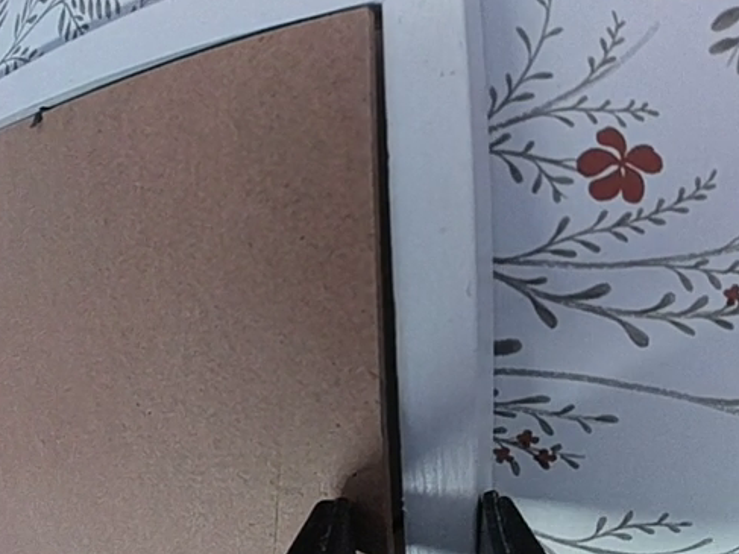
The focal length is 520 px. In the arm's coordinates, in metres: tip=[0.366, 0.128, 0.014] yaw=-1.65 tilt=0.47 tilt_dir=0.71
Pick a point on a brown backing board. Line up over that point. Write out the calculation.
Brown backing board: pixel (150, 365)
Spot straight below the gripper: (426, 502)
Offset right in the image ≈ -0.073 m
Offset up in the image ≈ 0.023 m
Image right, in the arm's axes = (cos(yaw), sin(yaw)) = (cos(-1.65), sin(-1.65)) = (-0.079, -0.997)
Image up, in the arm's axes = (-sin(yaw), cos(yaw)) = (0.997, -0.079)
Move = offset right × image right + offset up × image up = -0.073 × (-0.079, -0.997) + 0.023 × (0.997, -0.079) = (0.029, 0.071) m
Goal = tip + move = (0.366, 0.128) + (0.029, 0.071) = (0.395, 0.199) m
Distance to move = √(0.029² + 0.071²) = 0.077 m
Lined up already (within 0.02 m)? 0.077 ≥ 0.02, so no
